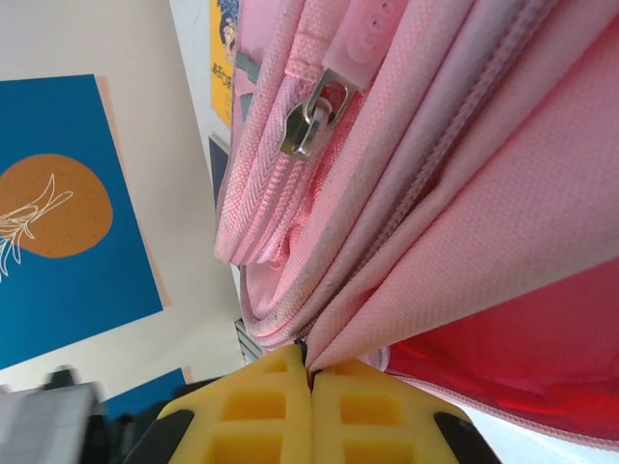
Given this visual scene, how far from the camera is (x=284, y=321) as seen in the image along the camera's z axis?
93 mm

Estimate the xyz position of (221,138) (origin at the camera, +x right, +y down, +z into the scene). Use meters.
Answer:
(-0.119, -0.130, 0.536)

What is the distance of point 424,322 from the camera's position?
74mm

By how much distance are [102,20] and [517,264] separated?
2.316 ft

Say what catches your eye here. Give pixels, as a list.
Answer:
- metal zip slider [312, 114]

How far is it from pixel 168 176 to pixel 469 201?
0.657 m

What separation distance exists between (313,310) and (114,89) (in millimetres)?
647

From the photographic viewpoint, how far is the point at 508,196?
0.064m

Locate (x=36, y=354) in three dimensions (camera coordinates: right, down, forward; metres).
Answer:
(-0.429, 0.197, 0.596)

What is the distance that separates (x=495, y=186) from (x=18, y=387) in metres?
0.754

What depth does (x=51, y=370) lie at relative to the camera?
60.8 cm

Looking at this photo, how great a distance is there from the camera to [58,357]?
0.614 meters

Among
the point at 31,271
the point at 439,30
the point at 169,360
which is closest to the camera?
the point at 439,30

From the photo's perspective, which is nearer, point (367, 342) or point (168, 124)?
point (367, 342)

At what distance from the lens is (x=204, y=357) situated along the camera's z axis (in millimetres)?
754

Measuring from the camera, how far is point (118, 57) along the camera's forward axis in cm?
59.7

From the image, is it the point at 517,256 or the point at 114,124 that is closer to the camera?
the point at 517,256

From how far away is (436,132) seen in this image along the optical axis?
0.067m
